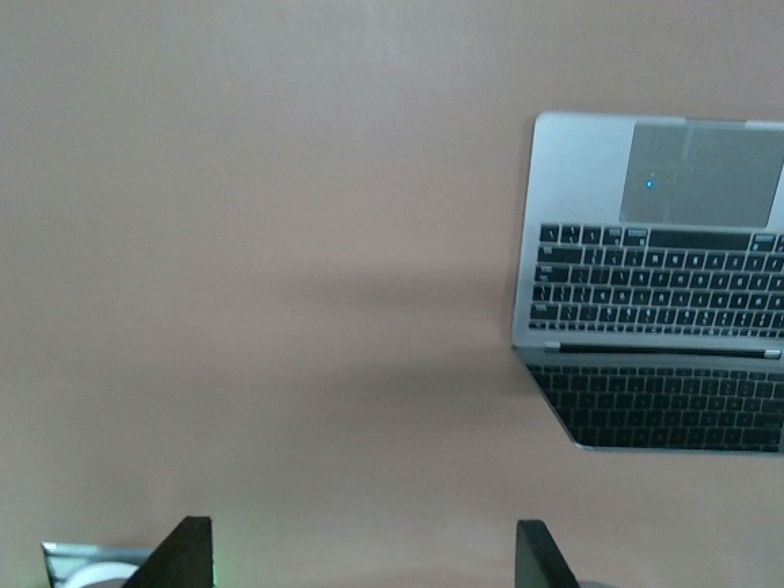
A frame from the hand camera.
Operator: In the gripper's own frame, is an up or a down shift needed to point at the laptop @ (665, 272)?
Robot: up
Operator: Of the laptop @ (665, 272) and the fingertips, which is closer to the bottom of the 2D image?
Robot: the fingertips
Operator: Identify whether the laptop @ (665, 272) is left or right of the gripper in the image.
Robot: right
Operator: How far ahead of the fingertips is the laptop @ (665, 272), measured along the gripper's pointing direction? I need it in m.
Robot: 0.329
